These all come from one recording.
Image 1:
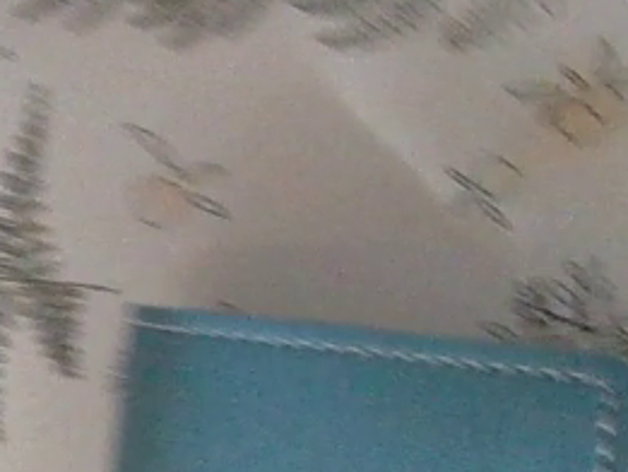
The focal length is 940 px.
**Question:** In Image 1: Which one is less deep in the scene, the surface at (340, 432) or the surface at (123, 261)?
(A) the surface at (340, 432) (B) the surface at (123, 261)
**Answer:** A

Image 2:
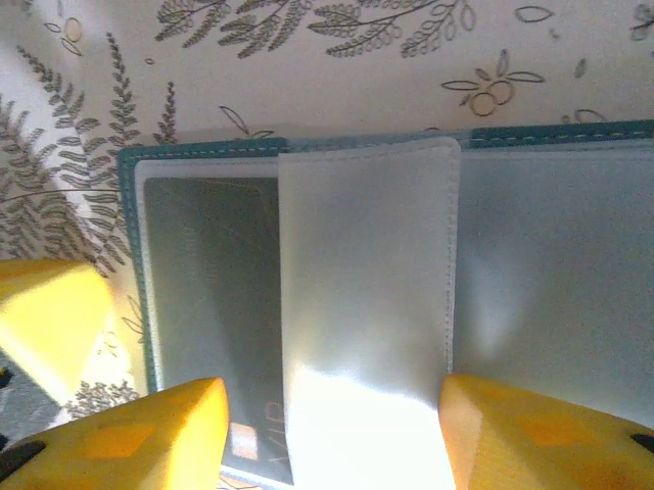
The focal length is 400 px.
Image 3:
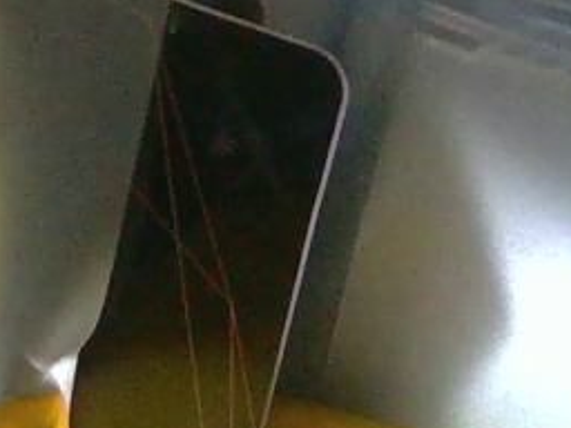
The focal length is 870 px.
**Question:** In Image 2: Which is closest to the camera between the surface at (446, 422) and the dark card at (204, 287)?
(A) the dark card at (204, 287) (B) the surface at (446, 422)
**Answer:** B

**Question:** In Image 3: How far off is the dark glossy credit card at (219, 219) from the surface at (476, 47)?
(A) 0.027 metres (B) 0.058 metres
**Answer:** A

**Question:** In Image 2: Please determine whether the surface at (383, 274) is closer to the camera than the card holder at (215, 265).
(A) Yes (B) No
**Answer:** A

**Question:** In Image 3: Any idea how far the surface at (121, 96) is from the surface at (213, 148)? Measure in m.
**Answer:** 0.011 metres

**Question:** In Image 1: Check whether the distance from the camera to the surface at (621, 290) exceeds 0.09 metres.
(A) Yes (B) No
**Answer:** A

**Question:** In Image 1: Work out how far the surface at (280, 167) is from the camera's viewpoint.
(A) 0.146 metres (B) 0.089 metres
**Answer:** A

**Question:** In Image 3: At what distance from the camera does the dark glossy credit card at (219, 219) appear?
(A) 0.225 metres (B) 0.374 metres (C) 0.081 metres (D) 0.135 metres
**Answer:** C

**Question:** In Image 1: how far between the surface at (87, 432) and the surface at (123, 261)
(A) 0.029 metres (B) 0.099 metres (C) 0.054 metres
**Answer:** A

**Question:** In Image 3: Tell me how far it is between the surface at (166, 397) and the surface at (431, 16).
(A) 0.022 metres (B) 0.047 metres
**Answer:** B

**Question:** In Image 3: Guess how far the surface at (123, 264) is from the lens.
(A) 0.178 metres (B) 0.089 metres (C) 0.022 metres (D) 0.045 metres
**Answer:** B

